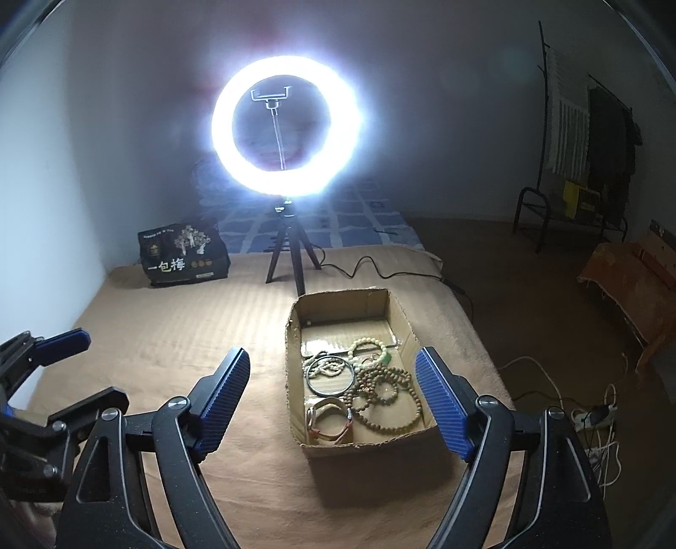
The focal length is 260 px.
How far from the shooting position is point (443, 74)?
1173mm

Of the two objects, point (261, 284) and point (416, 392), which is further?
point (261, 284)

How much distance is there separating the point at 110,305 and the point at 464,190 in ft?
6.668

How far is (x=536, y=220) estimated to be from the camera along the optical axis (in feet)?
5.025

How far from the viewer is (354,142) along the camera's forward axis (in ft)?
1.280

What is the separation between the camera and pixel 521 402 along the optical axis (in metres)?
0.567

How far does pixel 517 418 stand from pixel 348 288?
494 mm

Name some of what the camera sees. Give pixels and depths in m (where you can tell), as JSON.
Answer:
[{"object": "black snack bag", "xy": [184, 256], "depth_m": 0.563}, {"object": "leather band", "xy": [330, 418]}, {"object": "dark bangle", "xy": [330, 378]}, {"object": "shallow cardboard box", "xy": [399, 314], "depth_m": 0.401}, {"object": "tripod", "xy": [297, 258], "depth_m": 0.512}, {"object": "power strip", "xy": [596, 422]}]

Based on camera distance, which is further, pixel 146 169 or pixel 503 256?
pixel 503 256

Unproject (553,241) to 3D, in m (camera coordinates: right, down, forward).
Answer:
(1.686, -0.298, 1.436)

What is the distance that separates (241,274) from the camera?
2.042 feet

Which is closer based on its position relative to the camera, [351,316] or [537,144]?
[351,316]

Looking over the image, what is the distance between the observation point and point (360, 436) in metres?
0.281

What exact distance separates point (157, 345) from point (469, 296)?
1.125 metres

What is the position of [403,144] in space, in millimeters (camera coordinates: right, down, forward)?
(461, -888, 1482)

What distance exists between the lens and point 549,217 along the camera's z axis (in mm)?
1170

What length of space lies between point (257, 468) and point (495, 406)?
298 mm

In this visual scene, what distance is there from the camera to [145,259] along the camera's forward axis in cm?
54.0
